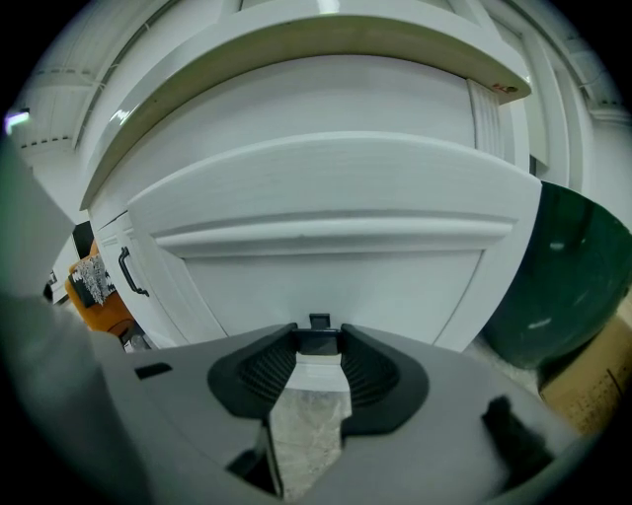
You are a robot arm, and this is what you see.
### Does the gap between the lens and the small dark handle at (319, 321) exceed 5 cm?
yes

